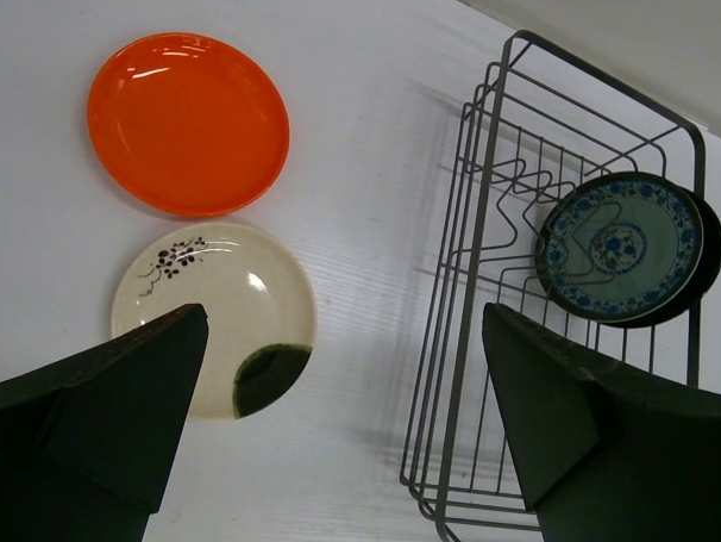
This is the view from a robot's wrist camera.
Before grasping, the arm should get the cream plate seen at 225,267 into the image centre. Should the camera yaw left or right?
left
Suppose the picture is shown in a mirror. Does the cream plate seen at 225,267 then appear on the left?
no
